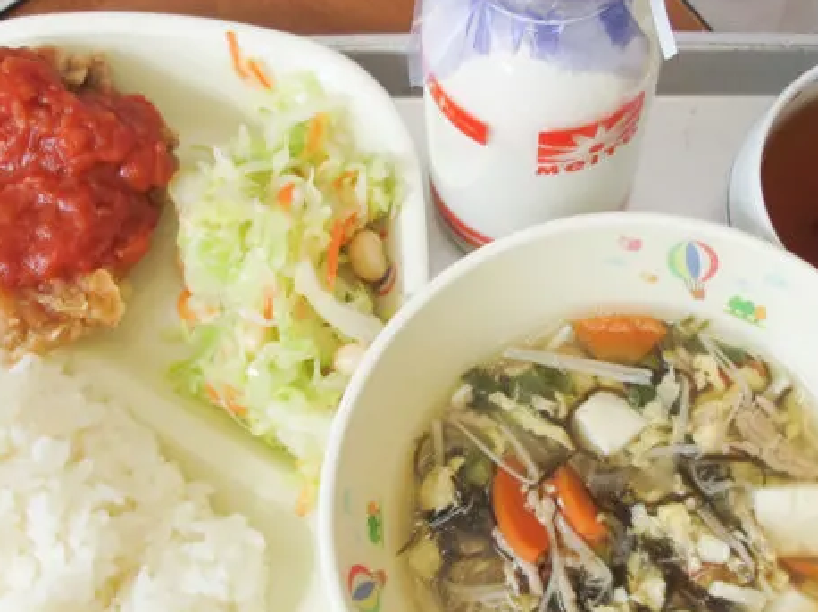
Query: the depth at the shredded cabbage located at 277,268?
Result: Approx. 42.6 centimeters
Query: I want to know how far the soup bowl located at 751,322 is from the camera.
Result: Approx. 38.2 centimeters
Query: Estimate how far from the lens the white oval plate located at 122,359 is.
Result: Approx. 45.7 centimeters
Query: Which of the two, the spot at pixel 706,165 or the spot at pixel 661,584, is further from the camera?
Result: The spot at pixel 706,165
